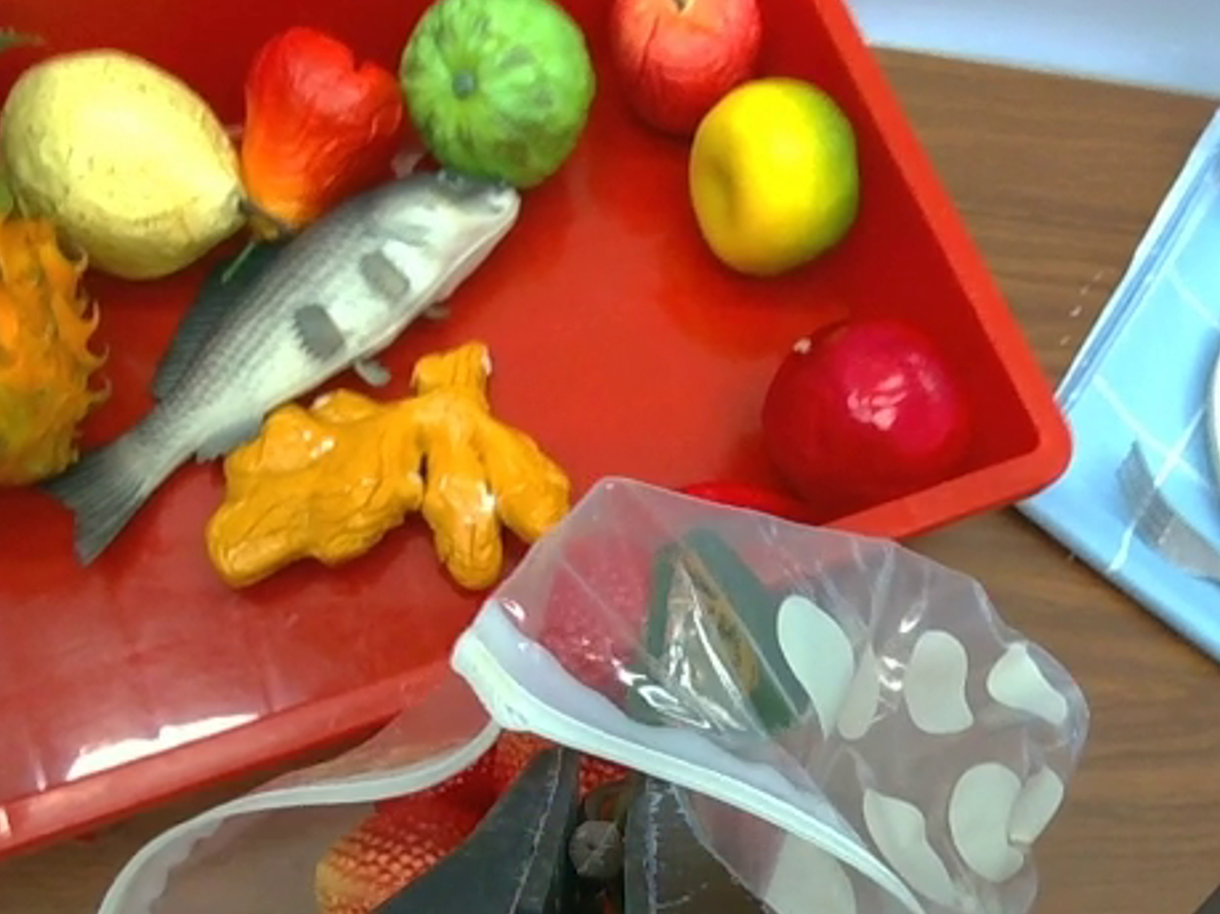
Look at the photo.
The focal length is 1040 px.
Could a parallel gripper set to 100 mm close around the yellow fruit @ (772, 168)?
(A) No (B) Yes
(B)
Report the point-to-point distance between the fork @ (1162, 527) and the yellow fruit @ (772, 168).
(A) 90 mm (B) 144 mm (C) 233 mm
(C)
